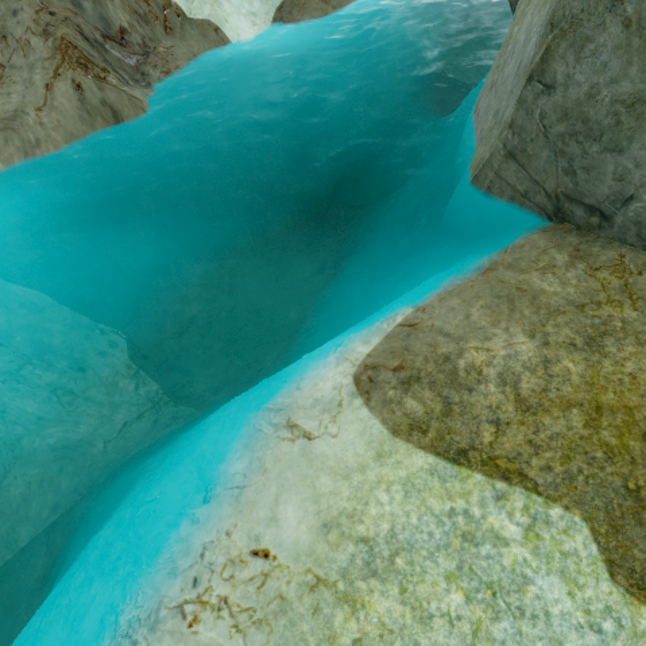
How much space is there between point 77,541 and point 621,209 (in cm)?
1217

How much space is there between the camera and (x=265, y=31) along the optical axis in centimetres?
1672

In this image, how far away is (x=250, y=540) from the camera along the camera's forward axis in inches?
215

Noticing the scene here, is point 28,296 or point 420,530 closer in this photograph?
point 420,530

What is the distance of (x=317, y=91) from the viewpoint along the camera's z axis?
54.9ft

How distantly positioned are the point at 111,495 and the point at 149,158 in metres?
9.99

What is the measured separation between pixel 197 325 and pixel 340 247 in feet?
18.1

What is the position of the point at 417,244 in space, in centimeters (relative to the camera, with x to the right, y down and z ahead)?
(266, -220, 1183)

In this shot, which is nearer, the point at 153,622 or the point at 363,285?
the point at 153,622

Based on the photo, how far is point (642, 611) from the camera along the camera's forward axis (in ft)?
13.9

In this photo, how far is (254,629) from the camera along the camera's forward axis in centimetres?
483

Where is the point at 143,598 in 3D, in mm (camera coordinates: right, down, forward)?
(-2164, 3346, 5529)

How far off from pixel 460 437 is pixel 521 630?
6.73 ft

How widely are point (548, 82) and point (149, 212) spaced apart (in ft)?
40.0

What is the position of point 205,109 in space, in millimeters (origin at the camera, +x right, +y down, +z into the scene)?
(-4093, -7538, 15309)

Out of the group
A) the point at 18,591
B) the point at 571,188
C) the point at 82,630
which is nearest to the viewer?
the point at 82,630

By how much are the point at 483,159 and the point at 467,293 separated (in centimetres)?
339

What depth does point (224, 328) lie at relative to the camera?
14906mm

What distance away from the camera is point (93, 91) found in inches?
503

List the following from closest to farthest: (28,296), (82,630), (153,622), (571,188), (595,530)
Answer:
(595,530)
(153,622)
(82,630)
(571,188)
(28,296)

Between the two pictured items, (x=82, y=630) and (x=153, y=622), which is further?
(x=82, y=630)

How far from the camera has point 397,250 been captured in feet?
40.5

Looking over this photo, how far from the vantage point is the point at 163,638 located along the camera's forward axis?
16.6 ft
